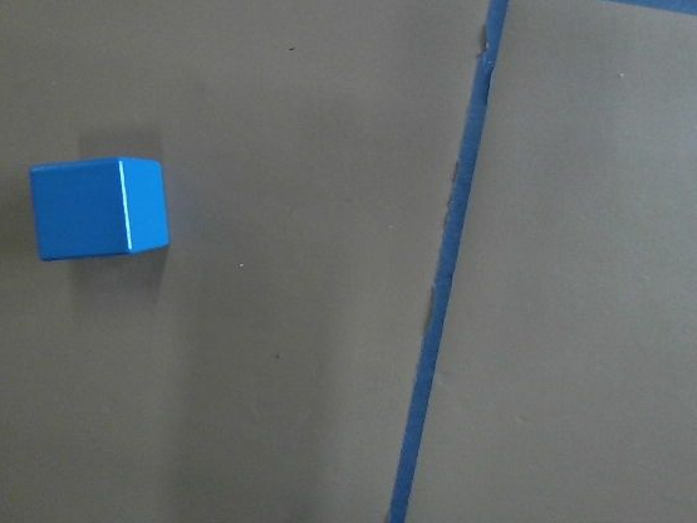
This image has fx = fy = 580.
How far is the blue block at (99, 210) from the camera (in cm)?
29.0
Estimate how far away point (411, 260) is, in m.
0.331
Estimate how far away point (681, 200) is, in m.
0.318
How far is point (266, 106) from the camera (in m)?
0.334
